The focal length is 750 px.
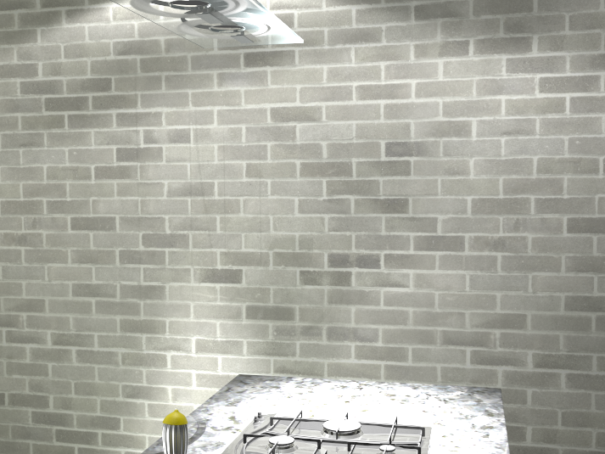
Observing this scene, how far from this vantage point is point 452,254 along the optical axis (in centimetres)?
347

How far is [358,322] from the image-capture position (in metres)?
3.58

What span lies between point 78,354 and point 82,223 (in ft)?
2.26

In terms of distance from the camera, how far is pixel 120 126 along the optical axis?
3.79 metres

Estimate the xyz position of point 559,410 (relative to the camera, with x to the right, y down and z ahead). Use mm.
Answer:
(1158, 827, 3402)

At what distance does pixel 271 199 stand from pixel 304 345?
2.38 feet

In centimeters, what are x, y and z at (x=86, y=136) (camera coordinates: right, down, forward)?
(-110, -46, 384)

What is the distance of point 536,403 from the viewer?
11.2ft

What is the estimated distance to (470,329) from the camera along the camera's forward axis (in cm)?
347

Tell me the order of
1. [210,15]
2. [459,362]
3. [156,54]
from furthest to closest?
[156,54] > [459,362] > [210,15]

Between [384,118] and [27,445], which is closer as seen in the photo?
[384,118]

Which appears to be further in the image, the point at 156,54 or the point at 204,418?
the point at 156,54

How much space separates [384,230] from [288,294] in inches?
22.1

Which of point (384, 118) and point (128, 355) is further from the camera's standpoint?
point (128, 355)

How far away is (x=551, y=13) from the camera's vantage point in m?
3.32

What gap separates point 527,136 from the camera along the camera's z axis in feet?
11.1

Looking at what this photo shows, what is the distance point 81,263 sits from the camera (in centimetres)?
388

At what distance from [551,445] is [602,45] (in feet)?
5.85

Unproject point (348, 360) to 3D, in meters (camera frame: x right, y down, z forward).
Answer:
(0.22, 0.64, 3.60)

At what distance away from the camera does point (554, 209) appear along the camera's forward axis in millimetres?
3362

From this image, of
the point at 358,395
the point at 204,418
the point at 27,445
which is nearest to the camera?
the point at 204,418

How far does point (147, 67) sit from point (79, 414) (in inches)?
72.5

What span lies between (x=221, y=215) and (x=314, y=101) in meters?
0.71
